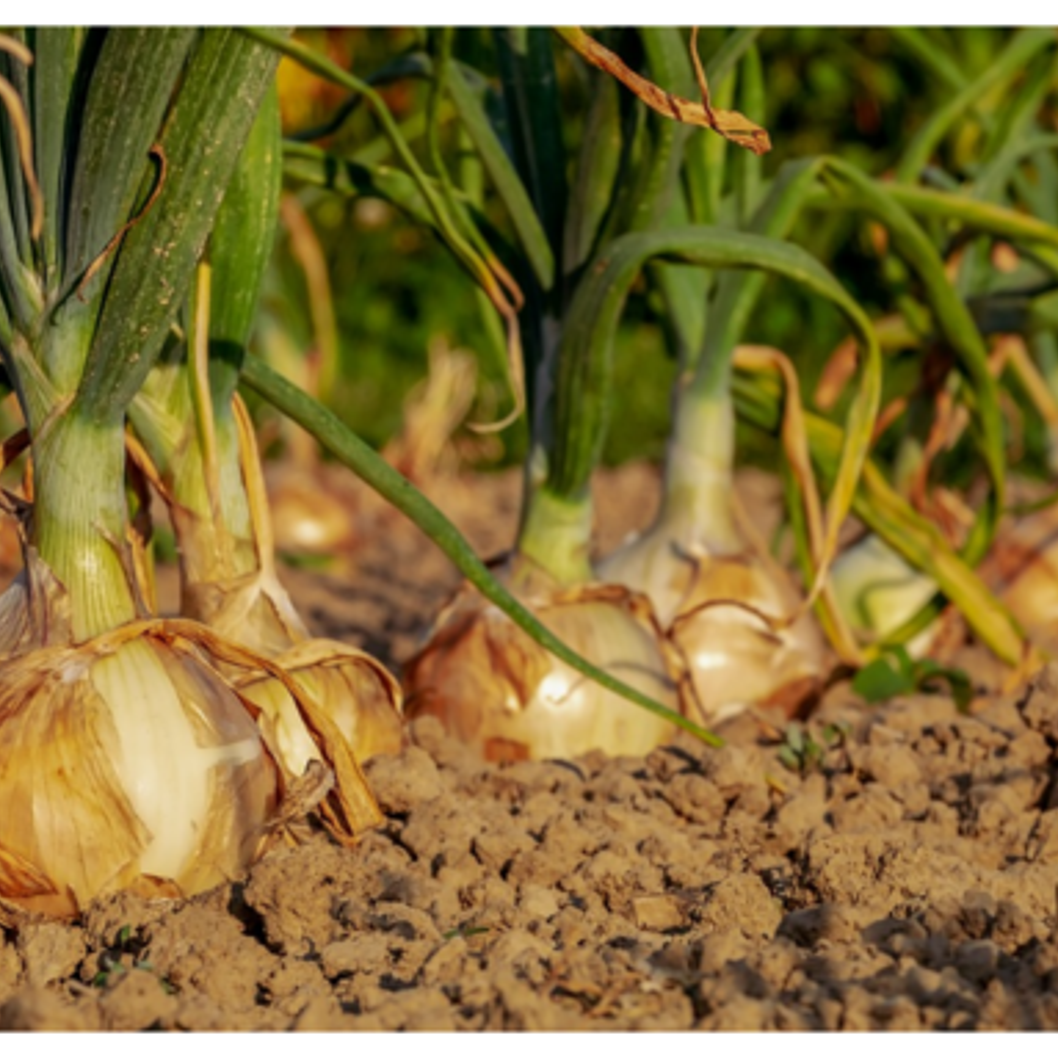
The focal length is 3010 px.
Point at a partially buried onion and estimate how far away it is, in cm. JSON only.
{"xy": [84, 761], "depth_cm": 62.9}
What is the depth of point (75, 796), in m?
0.631
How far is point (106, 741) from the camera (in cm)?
63.1
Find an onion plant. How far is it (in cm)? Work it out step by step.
Pixel: (78, 352)
Edge pixels: (53, 29), (103, 890)
Span in pixels = √((103 − 53)² + (890 − 29)²) = 862 px
Physical span ≈ 18.3 cm
Distance from the camera = focal length × physical span ÷ span in pixels = 3010 × 18.3 ÷ 862 = 63.9 cm
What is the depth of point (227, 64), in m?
0.623
